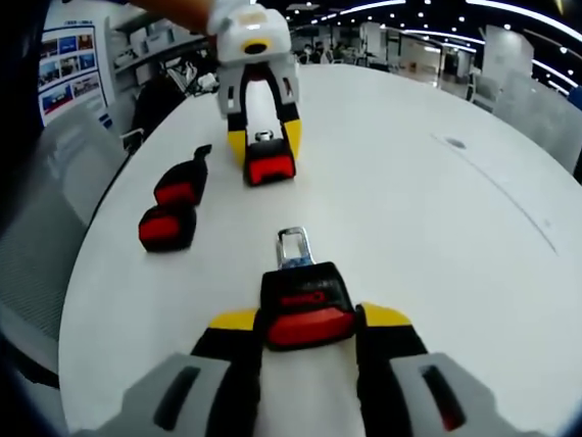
How far does the camera sit from pixel (392, 221)?
[1] 174 millimeters
[2] 100 millimeters
Answer: 1
How far does the camera sit from pixel (191, 277)?
[1] 152 millimeters
[2] 250 millimeters
[3] 92 millimeters
Answer: 1
How far does the camera sit from pixel (237, 318)?
[1] 130 millimeters
[2] 66 millimeters
[3] 93 millimeters
[4] 182 millimeters
Answer: 3
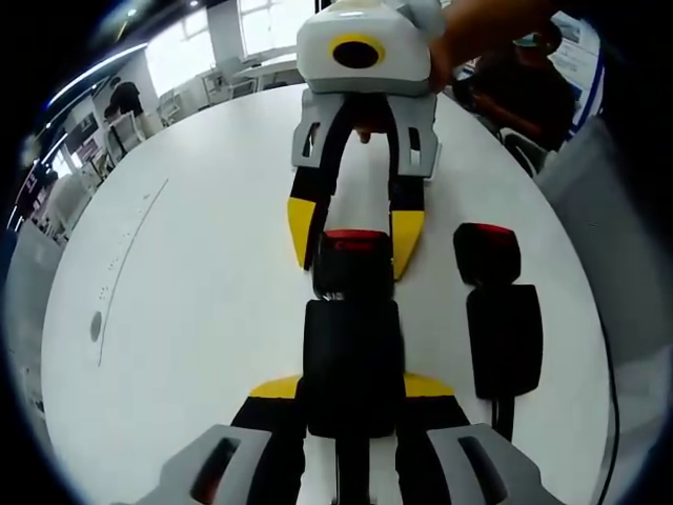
How far does the camera sit from pixel (345, 158)?
[1] 84 millimeters
[2] 51 millimeters
[3] 232 millimeters
[4] 140 millimeters
Answer: 3
How far does the camera sit from pixel (205, 119)?
[1] 129 millimeters
[2] 224 millimeters
[3] 390 millimeters
Answer: 3
How far does the camera sit from pixel (394, 288)?
[1] 101 millimeters
[2] 152 millimeters
[3] 231 millimeters
Answer: 2
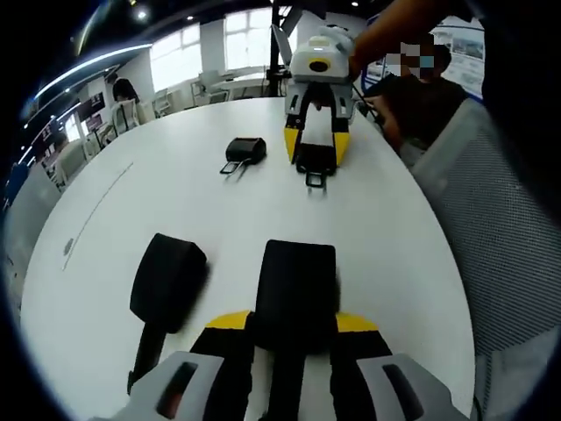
How far does the camera sit from pixel (147, 317)?
[1] 95 millimeters
[2] 159 millimeters
Answer: 1
How far does the camera sit from pixel (173, 331)?
[1] 72 millimeters
[2] 104 millimeters
[3] 151 millimeters
[4] 220 millimeters
Answer: 2
How far does the camera sit from pixel (360, 327)?
[1] 79 millimeters
[2] 260 millimeters
[3] 118 millimeters
[4] 175 millimeters
Answer: 1
